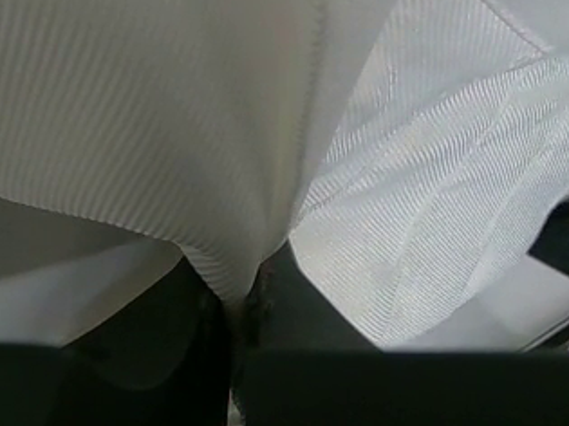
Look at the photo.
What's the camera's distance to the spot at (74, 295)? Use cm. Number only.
14.1
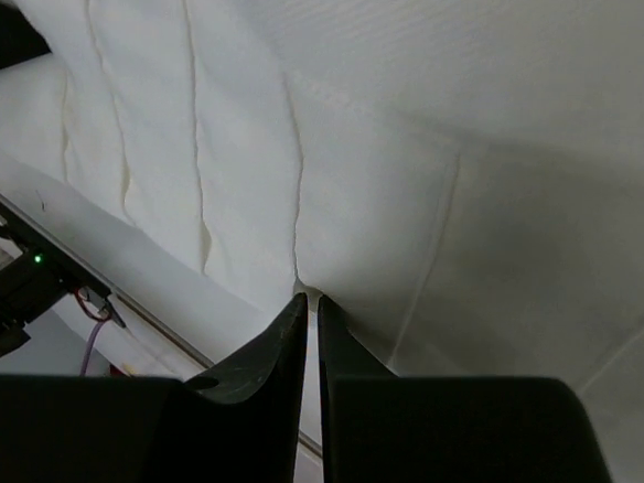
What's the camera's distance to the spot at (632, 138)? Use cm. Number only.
7.5
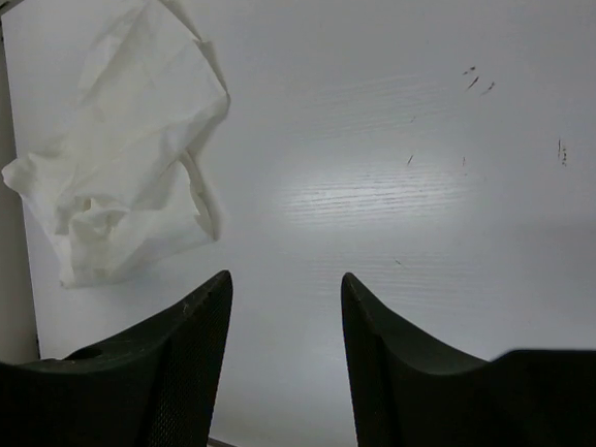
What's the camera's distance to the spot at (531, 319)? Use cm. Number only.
32.8
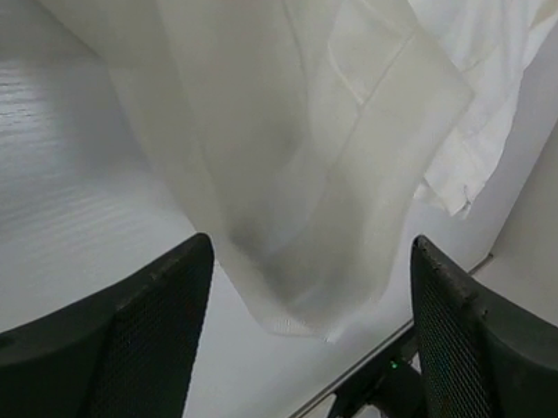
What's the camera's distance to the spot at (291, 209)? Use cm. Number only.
15.8
